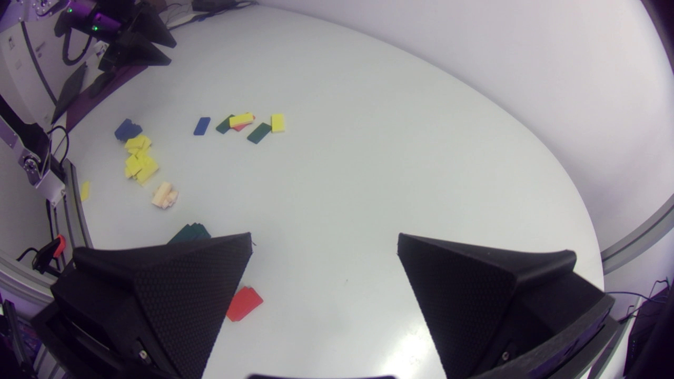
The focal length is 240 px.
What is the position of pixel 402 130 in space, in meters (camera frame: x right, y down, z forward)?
(0.135, -0.085, 0.417)

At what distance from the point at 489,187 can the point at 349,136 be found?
0.888 ft

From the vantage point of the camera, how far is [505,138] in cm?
44.7

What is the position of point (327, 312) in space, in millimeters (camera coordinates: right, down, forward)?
(-1, 154, 246)

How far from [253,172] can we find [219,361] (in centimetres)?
26.5

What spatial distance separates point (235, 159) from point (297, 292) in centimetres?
21.9

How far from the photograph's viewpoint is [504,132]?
0.458 metres

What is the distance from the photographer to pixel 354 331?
0.234 m

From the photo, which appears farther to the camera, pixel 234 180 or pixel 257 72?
pixel 257 72

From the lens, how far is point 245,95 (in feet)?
1.461

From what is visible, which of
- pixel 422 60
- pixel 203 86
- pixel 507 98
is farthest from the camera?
pixel 422 60

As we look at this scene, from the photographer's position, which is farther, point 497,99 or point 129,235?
point 497,99

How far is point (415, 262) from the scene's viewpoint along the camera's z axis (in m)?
0.094

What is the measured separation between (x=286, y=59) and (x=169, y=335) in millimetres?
595

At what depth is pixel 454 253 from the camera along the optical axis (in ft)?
0.222

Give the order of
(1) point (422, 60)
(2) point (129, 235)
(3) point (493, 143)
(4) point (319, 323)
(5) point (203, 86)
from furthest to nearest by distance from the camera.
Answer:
(1) point (422, 60) > (5) point (203, 86) > (3) point (493, 143) > (2) point (129, 235) > (4) point (319, 323)

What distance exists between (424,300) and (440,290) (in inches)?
0.54

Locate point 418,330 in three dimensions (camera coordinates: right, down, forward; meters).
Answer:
(0.110, 0.185, 0.234)

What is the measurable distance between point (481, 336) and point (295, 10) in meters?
1.018

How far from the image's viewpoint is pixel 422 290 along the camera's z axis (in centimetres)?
8.6

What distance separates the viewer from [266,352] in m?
0.212

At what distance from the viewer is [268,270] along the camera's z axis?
26.8 cm

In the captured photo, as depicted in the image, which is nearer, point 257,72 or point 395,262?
point 395,262
